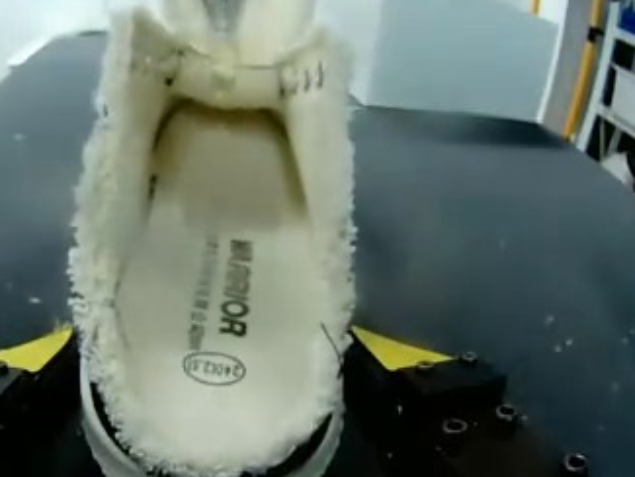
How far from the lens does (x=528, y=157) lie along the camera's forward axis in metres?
0.379

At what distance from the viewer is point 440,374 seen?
8.3 centimetres

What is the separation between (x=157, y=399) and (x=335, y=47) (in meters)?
0.121

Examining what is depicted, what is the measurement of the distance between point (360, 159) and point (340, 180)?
0.182 metres

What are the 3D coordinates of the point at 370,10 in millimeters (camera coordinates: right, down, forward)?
(62, -217, 360)

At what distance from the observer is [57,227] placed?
0.170m

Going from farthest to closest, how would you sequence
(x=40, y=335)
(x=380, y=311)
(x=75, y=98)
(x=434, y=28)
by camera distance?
1. (x=434, y=28)
2. (x=75, y=98)
3. (x=380, y=311)
4. (x=40, y=335)

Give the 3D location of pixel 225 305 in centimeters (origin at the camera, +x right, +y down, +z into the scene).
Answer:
(-2.8, 2.2, 12.7)

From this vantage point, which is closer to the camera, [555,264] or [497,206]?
[555,264]

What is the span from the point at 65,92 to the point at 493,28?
18.29 inches

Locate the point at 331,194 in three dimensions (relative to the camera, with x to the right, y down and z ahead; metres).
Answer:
(0.004, -0.013, 0.120)

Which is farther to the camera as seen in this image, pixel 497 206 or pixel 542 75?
pixel 542 75

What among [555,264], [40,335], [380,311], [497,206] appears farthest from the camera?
[497,206]

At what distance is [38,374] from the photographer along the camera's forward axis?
0.069 metres

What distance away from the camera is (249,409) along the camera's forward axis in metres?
0.098

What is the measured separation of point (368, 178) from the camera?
27.1 centimetres

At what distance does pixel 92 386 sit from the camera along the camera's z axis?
0.273 feet

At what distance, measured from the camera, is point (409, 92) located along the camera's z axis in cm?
41.3

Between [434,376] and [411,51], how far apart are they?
14.82 inches

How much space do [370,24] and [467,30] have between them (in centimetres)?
11.7

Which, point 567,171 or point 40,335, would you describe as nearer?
point 40,335

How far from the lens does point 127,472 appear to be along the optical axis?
0.254ft

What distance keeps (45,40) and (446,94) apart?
1.465m
